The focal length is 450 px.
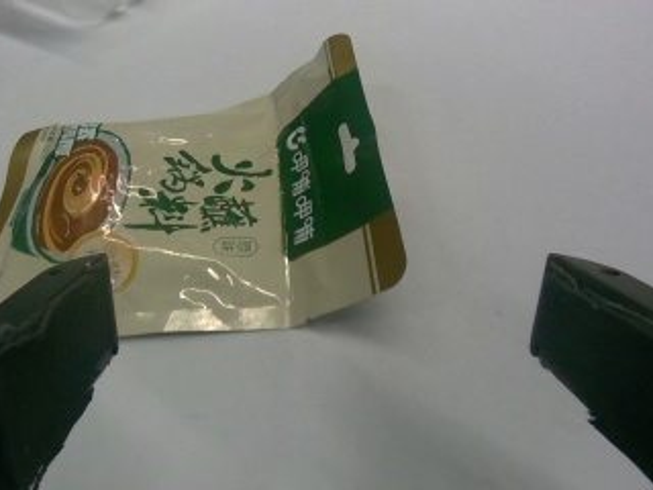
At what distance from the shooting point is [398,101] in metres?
0.23

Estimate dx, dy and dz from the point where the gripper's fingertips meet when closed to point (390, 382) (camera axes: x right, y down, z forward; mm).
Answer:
(22, 38, 32)

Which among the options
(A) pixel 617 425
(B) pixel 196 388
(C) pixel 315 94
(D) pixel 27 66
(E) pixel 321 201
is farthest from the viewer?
(D) pixel 27 66

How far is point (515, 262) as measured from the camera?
169mm

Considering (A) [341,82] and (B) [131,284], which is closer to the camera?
(B) [131,284]

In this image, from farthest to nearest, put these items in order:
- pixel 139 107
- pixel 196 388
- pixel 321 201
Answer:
1. pixel 139 107
2. pixel 321 201
3. pixel 196 388

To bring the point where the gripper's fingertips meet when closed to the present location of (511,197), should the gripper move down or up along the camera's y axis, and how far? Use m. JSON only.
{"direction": "up", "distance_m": 0.026}

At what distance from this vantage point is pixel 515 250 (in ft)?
0.56

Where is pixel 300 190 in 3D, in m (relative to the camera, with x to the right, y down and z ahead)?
(-0.011, -0.022, 0.182)

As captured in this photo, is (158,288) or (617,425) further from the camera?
(158,288)

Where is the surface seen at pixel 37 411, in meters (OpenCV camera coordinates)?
(-0.043, 0.025, 0.061)

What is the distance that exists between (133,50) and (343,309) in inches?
9.23

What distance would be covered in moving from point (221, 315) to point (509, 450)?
10.0 centimetres

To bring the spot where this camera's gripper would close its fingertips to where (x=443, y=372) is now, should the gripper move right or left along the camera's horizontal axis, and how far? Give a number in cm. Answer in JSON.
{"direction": "right", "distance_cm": 3.9}

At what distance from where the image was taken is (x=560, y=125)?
21.1 cm

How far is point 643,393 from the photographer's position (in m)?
0.07

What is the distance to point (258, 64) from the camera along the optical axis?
260 mm

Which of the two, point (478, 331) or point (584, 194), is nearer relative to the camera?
point (478, 331)

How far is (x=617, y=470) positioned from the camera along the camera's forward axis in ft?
0.42

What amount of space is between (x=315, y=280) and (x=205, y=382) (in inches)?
2.01

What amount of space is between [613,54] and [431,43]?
0.09 m

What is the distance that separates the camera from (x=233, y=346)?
6.03 inches

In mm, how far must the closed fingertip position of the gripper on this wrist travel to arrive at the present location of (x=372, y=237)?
40

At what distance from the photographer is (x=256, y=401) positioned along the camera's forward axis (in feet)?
0.47

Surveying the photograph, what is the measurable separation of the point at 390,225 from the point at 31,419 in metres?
0.11

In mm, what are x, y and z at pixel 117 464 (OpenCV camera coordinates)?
(-65, 68, 131)

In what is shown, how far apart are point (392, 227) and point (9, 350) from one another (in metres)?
0.11
